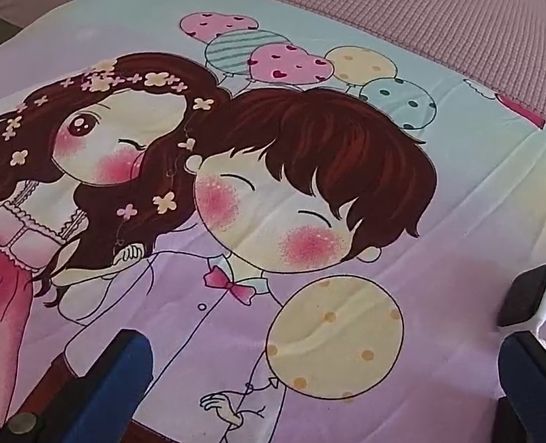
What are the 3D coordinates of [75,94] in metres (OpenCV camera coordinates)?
(-0.140, -0.087, 0.261)

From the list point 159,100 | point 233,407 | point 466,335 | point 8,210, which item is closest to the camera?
point 233,407

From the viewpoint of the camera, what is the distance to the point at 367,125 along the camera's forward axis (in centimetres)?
26.4

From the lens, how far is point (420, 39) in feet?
1.209

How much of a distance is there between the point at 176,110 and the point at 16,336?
16.4cm

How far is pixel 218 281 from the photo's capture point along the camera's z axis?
20.2 cm

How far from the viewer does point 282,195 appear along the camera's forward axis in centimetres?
22.6

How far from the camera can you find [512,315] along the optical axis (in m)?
0.179

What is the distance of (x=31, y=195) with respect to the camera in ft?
0.721

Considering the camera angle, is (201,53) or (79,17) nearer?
(201,53)

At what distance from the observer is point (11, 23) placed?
2.172 ft

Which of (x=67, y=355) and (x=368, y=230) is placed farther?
(x=368, y=230)

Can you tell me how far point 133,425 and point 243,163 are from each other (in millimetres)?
150

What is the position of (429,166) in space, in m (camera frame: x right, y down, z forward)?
(0.097, -0.034, 0.247)

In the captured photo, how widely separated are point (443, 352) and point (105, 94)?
0.852ft

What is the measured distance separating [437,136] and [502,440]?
196 mm

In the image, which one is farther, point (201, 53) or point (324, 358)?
point (201, 53)

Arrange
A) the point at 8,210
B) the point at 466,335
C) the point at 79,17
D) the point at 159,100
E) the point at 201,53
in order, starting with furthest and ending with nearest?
the point at 79,17, the point at 201,53, the point at 159,100, the point at 8,210, the point at 466,335

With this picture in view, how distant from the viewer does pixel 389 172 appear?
241 mm

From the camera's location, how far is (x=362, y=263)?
20.8cm

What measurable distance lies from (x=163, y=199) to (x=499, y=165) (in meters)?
0.218

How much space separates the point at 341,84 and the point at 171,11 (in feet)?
0.573

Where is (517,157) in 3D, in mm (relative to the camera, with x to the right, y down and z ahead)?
(174, -47, 262)
